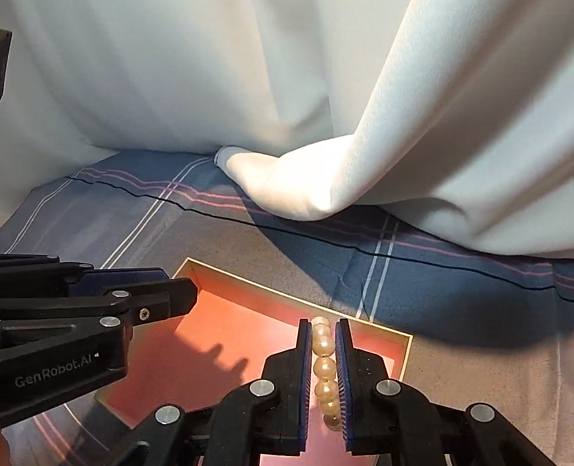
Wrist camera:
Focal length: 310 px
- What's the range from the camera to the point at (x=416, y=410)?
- 6.4 centimeters
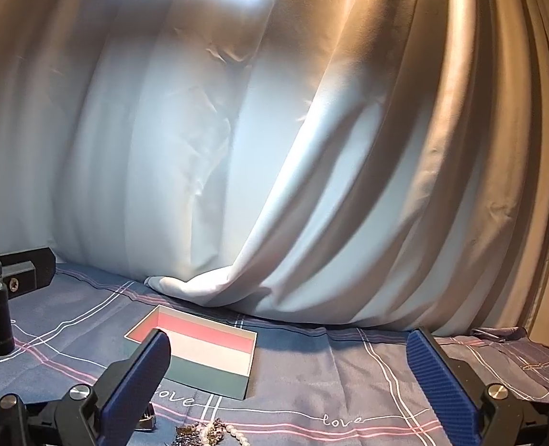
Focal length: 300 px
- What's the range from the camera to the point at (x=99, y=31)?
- 48.2 centimeters
